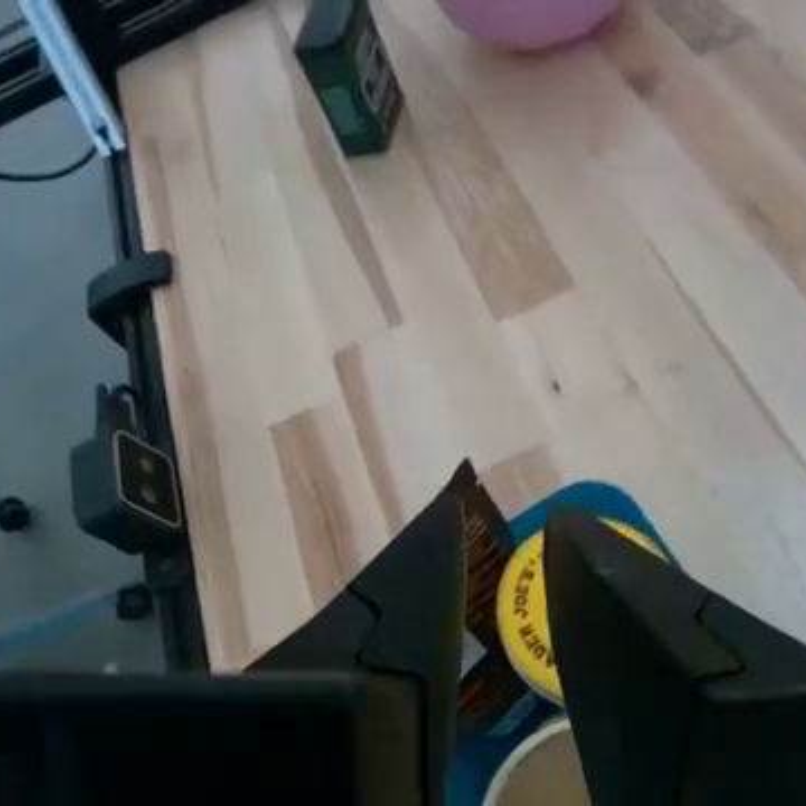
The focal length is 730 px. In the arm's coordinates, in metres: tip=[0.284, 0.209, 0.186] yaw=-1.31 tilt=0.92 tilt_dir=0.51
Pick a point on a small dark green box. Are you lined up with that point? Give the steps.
Small dark green box: pixel (341, 52)
Going straight down, the gripper lands at: (624, 708)
Gap right in the picture ≈ -0.108 m
Gap up in the picture ≈ 0.331 m
Picture right, in the arm's axes = (cos(yaw), sin(yaw)) = (cos(-1.31), sin(-1.31)) = (0.258, -0.966)
Picture up, in the arm's axes = (-sin(yaw), cos(yaw)) = (0.966, 0.258)
Move = gap right * picture right + gap up * picture up = -0.108 * (0.258, -0.966) + 0.331 * (0.966, 0.258) = (0.292, 0.190) m
Target = tip + move = (0.284, 0.209) + (0.292, 0.190) = (0.576, 0.399) m
Length of the move = sqrt(0.292^2 + 0.190^2) = 0.348 m
Lined up (within 0.02 m)? 0.348 >= 0.02, so no
